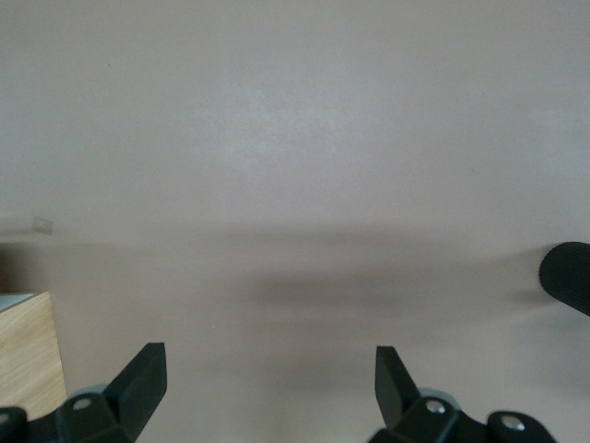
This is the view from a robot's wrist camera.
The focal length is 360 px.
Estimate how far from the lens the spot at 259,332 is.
The spot at 259,332 lies at roughly 0.569 m from the camera.

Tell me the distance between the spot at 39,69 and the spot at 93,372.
Between the spot at 39,69 and the spot at 93,372, the distance is 0.473 m.

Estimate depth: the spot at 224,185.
In camera coordinates, the spot at 224,185 has a depth of 0.532 m.

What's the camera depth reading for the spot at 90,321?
The picture puts the spot at 90,321 at a depth of 0.568 m.

